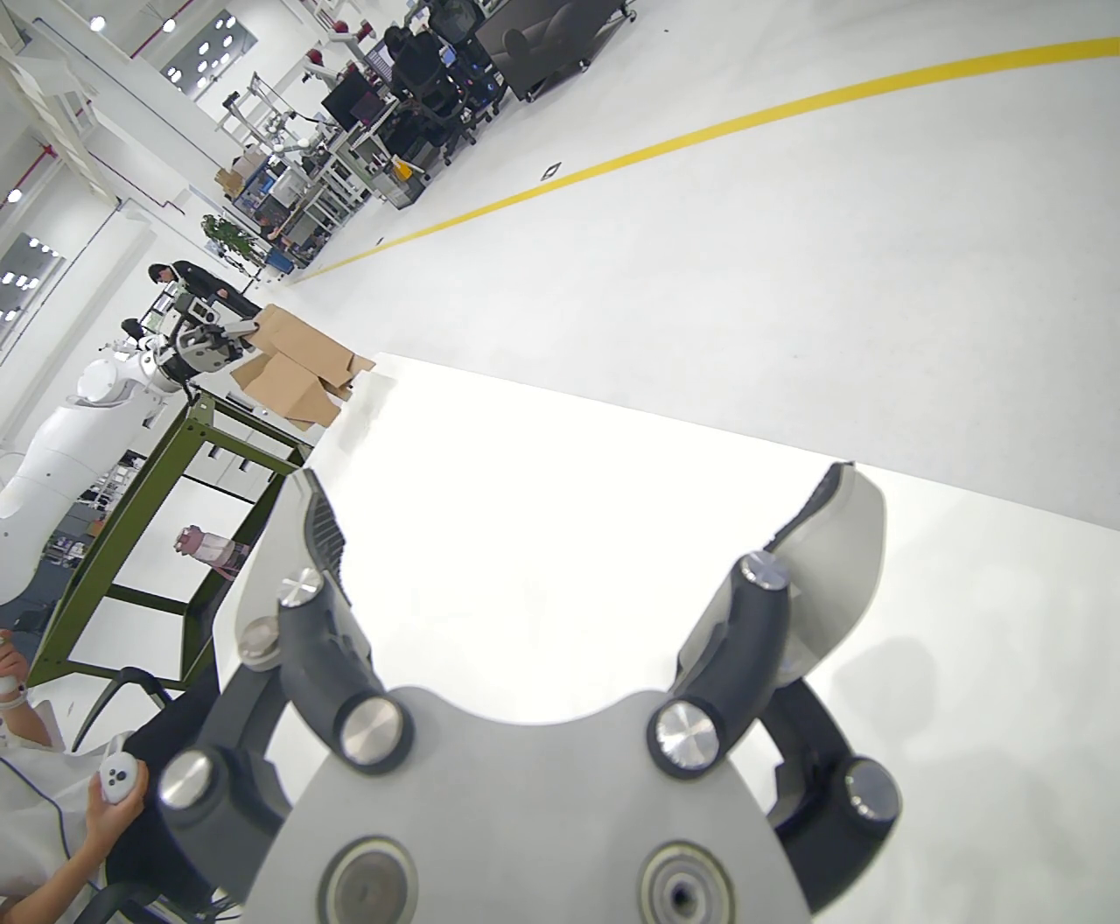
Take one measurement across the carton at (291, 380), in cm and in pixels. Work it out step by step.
Actual size ≈ 14.9 cm
Edges: (273, 411), (321, 331)
Apparent size = √((321 − 273)² + (411 − 331)²) = 93 px
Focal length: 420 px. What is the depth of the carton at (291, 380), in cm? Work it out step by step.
Depth = focal length × actual size ÷ apparent size = 420 × 14.9 ÷ 93 = 67.3 cm
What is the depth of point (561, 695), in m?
0.277
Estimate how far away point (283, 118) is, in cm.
399.9
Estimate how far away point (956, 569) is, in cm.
18.3
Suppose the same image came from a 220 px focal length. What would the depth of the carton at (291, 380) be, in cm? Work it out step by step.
Depth = focal length × actual size ÷ apparent size = 220 × 14.9 ÷ 93 = 35.2 cm
